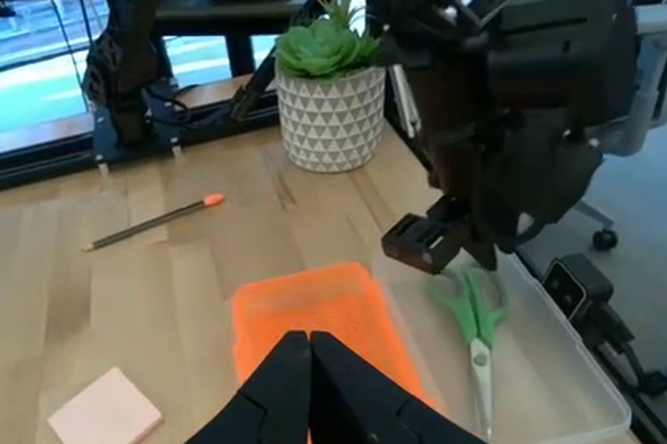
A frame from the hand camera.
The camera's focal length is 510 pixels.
What forward advance puts the fingertips level with the green-handled scissors @ (475, 330)?
=> 30.9 cm
left or right of the jaws: the green-handled scissors @ (475, 330)
=> Right
